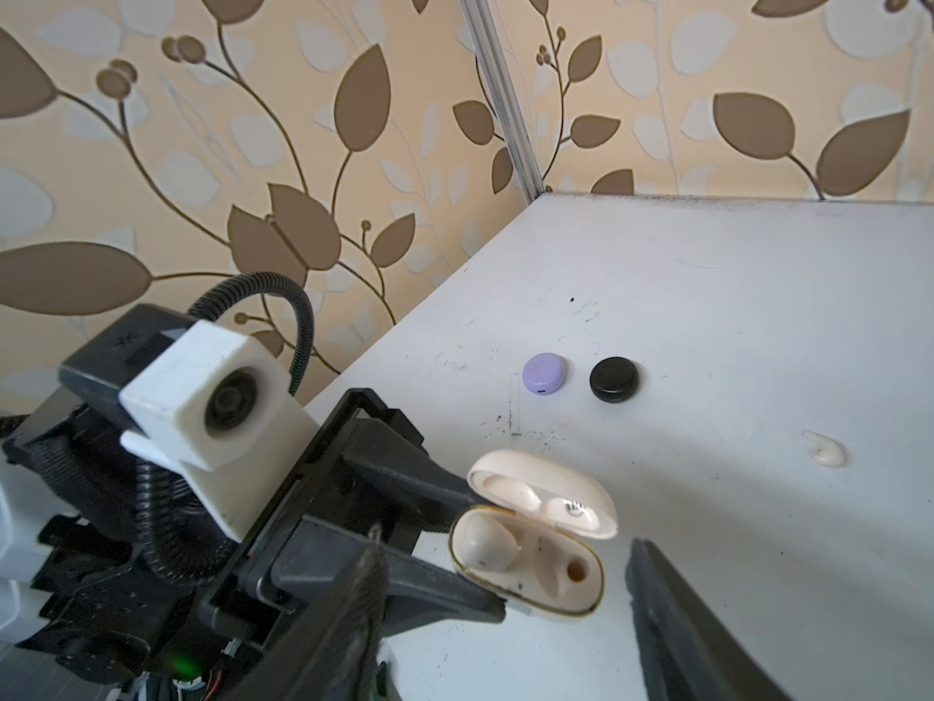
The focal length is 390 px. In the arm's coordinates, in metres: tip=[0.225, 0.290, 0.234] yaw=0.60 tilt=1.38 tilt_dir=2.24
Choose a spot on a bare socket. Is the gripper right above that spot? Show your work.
Bare socket: at (575, 568)
Where the gripper would land: below the image
Gap right in the image ≈ 0.009 m
Gap up in the image ≈ 0.016 m
Image right, in the arm's axes = (cos(yaw), sin(yaw)) = (cos(0.60), sin(0.60)) = (0.825, 0.565)
Image up, in the arm's axes = (-sin(yaw), cos(yaw)) = (-0.565, 0.825)
Move = gap right * image right + gap up * image up = 0.009 * (0.825, 0.565) + 0.016 * (-0.565, 0.825) = (-0.002, 0.018) m
New position = tip + move = (0.225, 0.290) + (-0.002, 0.018) = (0.223, 0.308) m
Distance to move = sqrt((-0.002)^2 + 0.018^2) = 0.018 m
Lined up (within 0.02 m)? 0.018 < 0.02, so yes
